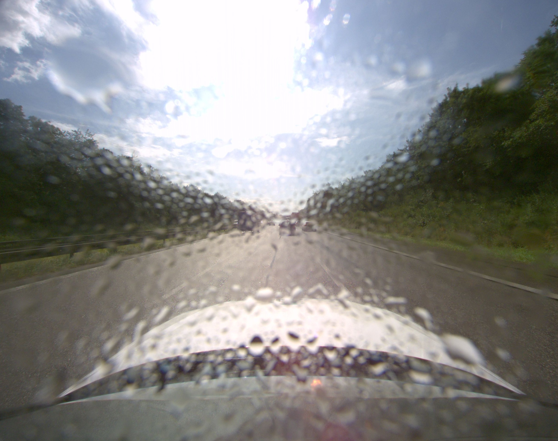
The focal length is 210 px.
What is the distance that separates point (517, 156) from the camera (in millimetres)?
13902

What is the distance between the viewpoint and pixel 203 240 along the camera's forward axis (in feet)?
54.5

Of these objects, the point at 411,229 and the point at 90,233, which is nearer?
the point at 411,229

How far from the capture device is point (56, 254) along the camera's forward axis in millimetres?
7049

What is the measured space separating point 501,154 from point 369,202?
72.3ft

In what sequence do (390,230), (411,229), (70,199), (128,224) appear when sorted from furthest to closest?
1. (128,224)
2. (70,199)
3. (390,230)
4. (411,229)

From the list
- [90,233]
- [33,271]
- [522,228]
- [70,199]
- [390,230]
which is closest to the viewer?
[33,271]

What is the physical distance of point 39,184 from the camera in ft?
118

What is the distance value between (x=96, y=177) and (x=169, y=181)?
3800cm

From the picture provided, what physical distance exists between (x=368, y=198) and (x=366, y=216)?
11.1ft

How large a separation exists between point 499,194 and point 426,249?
11.1 meters

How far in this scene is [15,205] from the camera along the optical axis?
27.7 m

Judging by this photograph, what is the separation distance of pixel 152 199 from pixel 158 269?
6307 cm

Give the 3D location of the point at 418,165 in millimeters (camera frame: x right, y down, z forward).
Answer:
(14497, -5689, 22299)

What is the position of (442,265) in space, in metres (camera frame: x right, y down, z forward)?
(5.20, 1.48, 6.80)

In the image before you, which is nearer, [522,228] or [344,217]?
[522,228]

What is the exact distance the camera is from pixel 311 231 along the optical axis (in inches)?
1103

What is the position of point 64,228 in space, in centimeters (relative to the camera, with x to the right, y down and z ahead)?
(-3250, 135, 3110)

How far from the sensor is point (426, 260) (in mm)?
7625

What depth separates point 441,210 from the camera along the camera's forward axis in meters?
18.3

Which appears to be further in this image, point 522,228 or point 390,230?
point 390,230

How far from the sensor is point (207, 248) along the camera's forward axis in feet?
38.9

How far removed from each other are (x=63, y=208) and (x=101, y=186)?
7.58 meters
